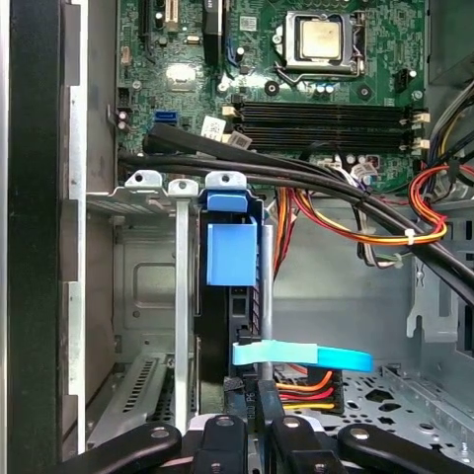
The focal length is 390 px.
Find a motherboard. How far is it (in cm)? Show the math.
Position in the image: (284, 78)
Edges: (118, 95), (423, 95)
Size in pixels = 423 − 118 = 305 px
Real size ≈ 24.2 cm
Distance from the camera = focal length × real size ÷ size in pixels = 390 × 24.2 ÷ 305 = 30.9 cm
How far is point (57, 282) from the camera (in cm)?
14.4
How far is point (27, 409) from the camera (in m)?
0.143
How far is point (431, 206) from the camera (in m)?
0.295
